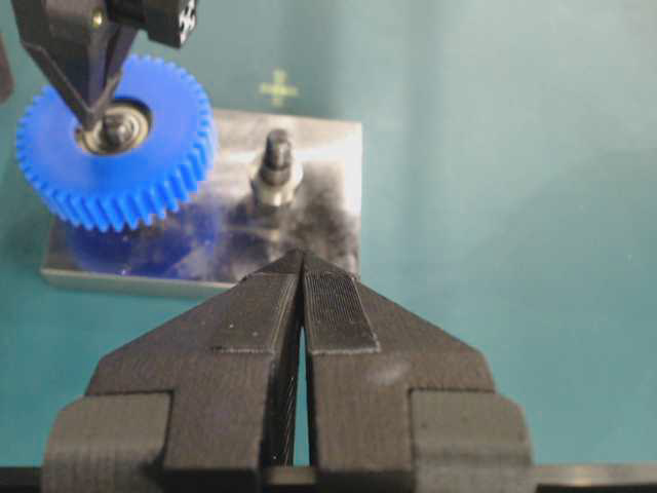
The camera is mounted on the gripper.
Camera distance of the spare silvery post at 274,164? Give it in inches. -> 11.3 in
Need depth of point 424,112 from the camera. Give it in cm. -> 38.3 cm
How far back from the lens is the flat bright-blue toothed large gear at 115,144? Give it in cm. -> 27.9 cm
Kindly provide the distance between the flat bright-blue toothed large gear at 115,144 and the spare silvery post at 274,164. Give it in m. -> 0.069 m
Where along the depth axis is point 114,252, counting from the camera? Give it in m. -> 0.309 m
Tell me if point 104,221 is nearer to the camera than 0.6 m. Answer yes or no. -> yes
